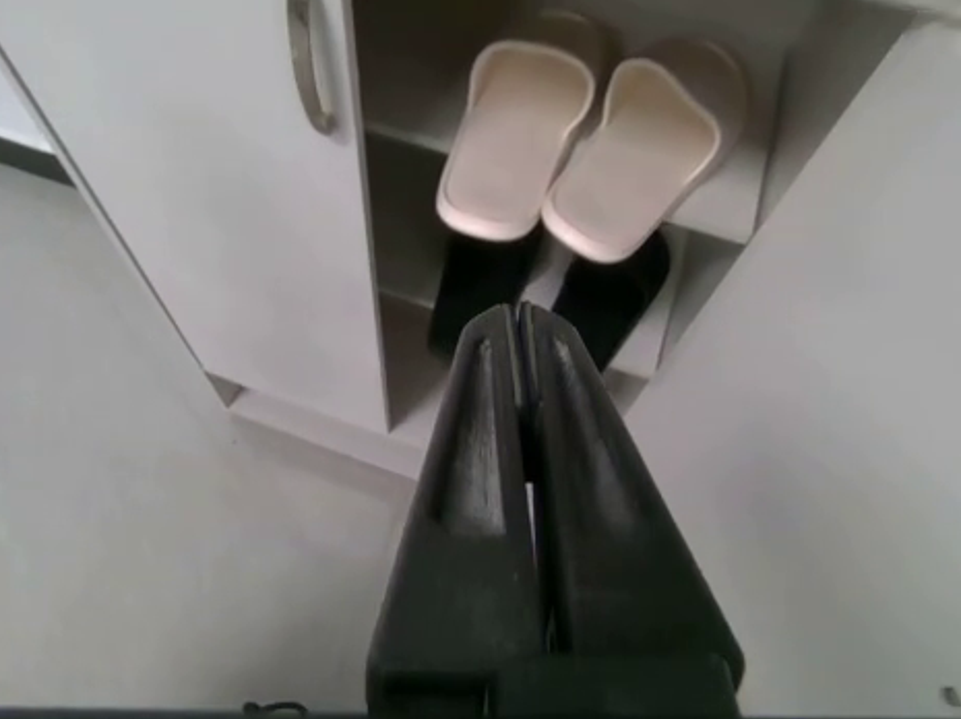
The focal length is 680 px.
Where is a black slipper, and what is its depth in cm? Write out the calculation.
Location: (608, 292)
Opposite edges: (573, 263), (643, 311)
Size in pixels = √((643 - 573)² + (311 - 263)²) = 85 px
Real size ≈ 8.1 cm
Distance from the camera = focal length · real size / size in pixels = 680 · 8.1 / 85 = 64.8 cm
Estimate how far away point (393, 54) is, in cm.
54.2
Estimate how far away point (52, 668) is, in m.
0.88
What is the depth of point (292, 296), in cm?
66.1
